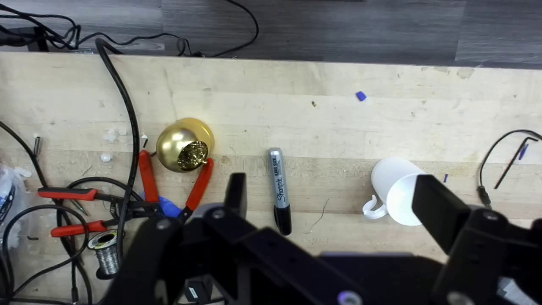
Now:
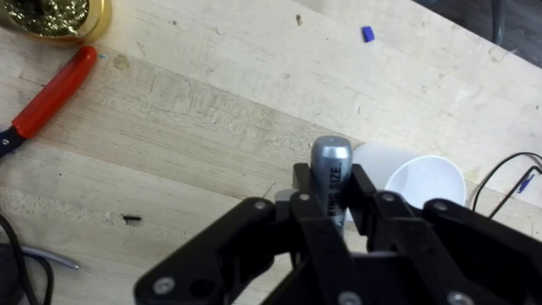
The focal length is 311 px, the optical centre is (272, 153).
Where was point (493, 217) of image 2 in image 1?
[503, 182]
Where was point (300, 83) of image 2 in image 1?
[325, 138]
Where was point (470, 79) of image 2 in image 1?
[448, 96]
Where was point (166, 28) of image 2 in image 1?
[242, 135]
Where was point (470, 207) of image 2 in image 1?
[478, 180]
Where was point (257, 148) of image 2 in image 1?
[311, 181]
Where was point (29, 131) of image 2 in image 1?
[194, 206]
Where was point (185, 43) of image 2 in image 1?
[254, 139]
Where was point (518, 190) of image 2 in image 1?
[518, 158]
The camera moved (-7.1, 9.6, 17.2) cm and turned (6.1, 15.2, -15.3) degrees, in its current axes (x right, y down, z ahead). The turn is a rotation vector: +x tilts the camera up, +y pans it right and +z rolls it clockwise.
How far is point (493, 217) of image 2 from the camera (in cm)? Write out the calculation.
In image 1: (503, 182)
Lens distortion: small
Corrected for the turn = (503, 182) rotated by (-6.1, -15.2, 15.3) degrees = (381, 253)
Disparity in x = 381 - 493 = -112 px
Pixels from centre = 381 - 272 = 109 px
Depth = (focal length * move right - pixels from centre * move ahead) / disparity = (311 * (-7.1) - 109 * 17.2) / (-112) = (-2208.1 - 1874.8) / (-112) = -4082.9 / (-112) = 36.5 cm
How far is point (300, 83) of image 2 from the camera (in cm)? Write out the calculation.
In image 1: (325, 138)
Lens distortion: small
Corrected for the turn = (325, 138) rotated by (-6.1, -15.2, 15.3) degrees = (240, 174)
Disparity in y = 174 - 83 = 91 px
Pixels from centre = 174 - 153 = 21 px
Depth = (focal length * move down - pixels from centre * move ahead) / disparity = (311 * 9.6 - 21 * 17.2) / 91 = (2985.6 - 361.2) / 91 = 2624.4 / 91 = 28.8 cm
